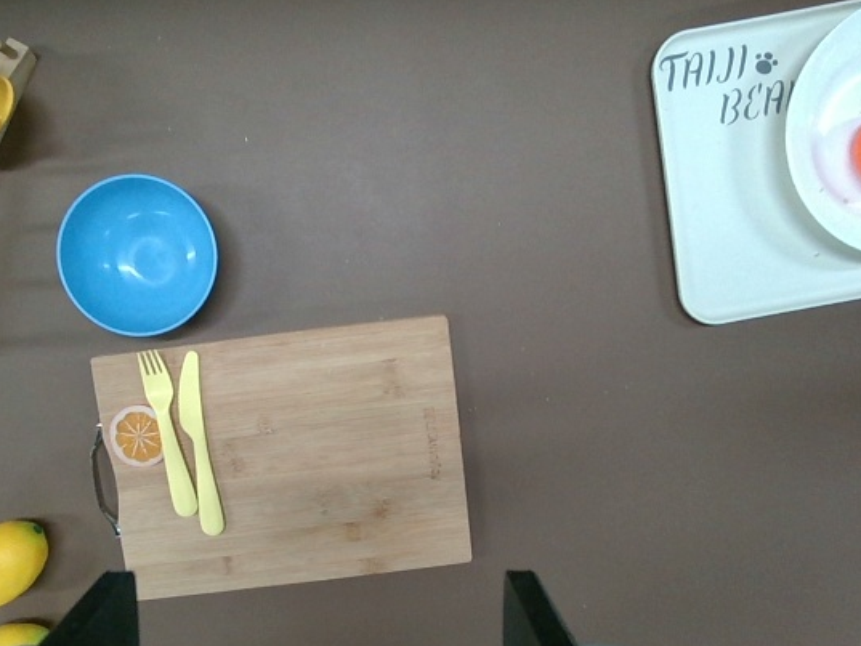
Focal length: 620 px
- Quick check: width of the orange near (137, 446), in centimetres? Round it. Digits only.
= 5
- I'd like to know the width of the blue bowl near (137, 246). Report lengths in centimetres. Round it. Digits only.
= 13
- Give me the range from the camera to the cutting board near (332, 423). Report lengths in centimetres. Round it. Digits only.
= 57
